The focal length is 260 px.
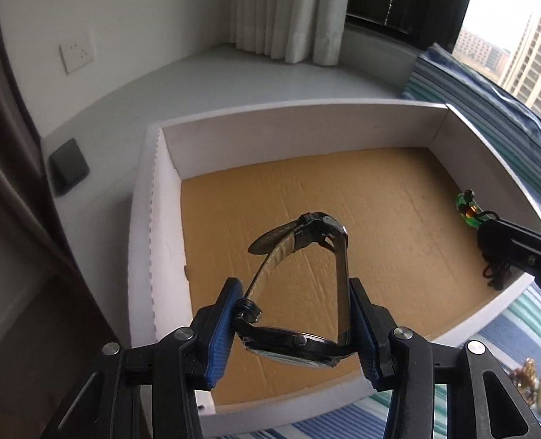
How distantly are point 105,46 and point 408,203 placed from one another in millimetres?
752

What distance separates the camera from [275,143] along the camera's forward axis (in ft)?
1.11

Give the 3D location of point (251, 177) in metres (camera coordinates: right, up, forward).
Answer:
(-0.027, 0.057, 0.345)

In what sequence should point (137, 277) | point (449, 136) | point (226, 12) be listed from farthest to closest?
point (226, 12) > point (449, 136) > point (137, 277)

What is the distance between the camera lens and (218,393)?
0.651 ft

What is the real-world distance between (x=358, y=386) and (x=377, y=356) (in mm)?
85

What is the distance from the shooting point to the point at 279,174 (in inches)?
13.73

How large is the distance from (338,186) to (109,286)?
0.32m

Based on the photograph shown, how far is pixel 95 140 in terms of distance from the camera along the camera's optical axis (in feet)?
1.35

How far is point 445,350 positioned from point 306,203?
26.7 cm

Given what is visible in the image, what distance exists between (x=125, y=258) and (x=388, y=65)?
70.4cm

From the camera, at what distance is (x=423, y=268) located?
271 millimetres

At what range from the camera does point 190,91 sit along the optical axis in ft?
1.67

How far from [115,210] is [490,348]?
537mm

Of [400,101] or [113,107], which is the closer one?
[400,101]

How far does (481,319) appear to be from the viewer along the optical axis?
14.1 centimetres

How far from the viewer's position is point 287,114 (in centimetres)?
30.1

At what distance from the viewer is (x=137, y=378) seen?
64mm

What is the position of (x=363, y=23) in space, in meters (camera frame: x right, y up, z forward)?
(0.270, 0.602, 0.577)

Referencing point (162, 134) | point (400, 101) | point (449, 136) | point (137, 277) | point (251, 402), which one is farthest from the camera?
point (449, 136)

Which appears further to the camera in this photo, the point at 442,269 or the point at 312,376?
the point at 442,269

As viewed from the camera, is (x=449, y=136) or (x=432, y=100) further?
(x=432, y=100)

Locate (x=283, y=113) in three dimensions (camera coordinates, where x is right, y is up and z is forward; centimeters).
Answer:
(1.4, 13.0, 29.7)
